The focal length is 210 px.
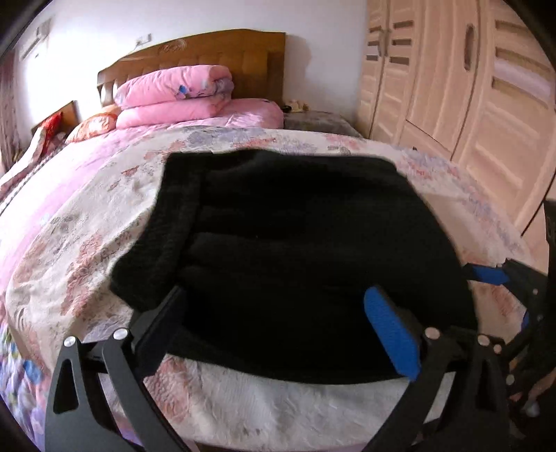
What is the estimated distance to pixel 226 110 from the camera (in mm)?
1094

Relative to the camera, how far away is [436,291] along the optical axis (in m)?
0.13

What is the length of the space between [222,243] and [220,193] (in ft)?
0.18

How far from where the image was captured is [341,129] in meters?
1.30

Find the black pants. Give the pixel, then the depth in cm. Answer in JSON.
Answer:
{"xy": [295, 243], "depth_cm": 14.6}

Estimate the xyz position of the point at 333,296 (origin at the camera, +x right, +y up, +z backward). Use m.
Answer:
(0.034, -0.040, -0.121)

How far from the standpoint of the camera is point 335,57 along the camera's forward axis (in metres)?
1.23

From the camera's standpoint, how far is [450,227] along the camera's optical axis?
263 millimetres

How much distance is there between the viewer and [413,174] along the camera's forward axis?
38.3 cm

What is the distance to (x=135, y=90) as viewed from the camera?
0.83 metres

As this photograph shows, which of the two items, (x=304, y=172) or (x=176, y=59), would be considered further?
(x=176, y=59)

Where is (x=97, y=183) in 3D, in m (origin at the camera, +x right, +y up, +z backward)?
(-0.373, 0.095, -0.322)

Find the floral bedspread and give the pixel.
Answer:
(87,243)

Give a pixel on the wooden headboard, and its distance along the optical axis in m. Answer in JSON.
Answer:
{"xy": [209, 52], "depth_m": 1.129}

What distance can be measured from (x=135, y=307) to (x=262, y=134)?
0.47 m

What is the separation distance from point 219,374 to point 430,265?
188 mm

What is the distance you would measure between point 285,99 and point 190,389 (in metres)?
1.84

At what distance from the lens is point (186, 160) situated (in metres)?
0.20

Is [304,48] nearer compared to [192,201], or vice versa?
[192,201]

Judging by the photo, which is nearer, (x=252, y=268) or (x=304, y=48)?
(x=252, y=268)

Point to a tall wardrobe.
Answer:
(469,87)
